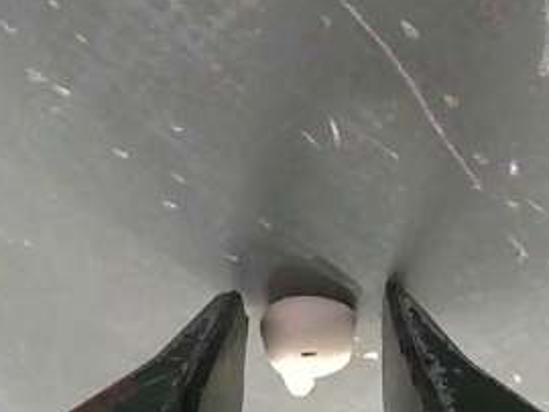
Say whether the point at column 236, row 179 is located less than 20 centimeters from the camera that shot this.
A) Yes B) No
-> A
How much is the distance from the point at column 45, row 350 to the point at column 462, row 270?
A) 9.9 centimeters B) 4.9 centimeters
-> A
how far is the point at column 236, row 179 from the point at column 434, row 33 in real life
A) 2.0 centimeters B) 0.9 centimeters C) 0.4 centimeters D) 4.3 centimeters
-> D
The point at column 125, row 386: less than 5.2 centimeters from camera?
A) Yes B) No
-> B
